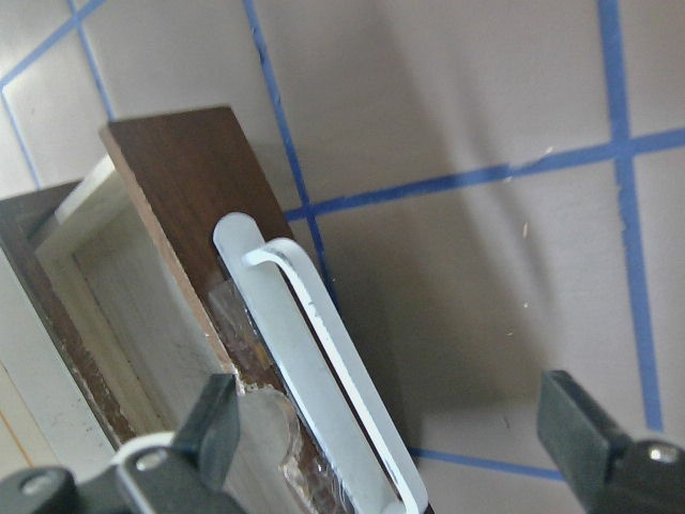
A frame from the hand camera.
the white handle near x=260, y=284 sideways correction (metres) = left by 0.058
up/down move to align with the white handle (tool frame) (metres) = up by 0.005
the white handle forward distance from tips along the gripper's axis (metres) = 0.091
